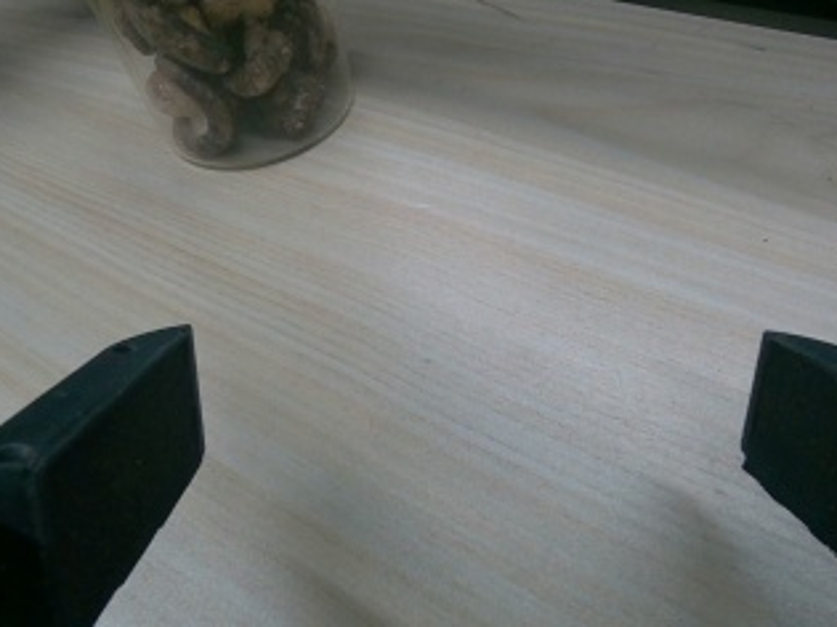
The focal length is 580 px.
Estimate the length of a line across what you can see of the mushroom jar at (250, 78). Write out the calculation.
Real size ≈ 6.3 cm
Edges: (134, 78), (349, 78)
Size in the image = 349 − 134 = 215 px
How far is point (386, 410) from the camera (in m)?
0.124
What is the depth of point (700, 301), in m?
0.132
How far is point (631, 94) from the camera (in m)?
0.180
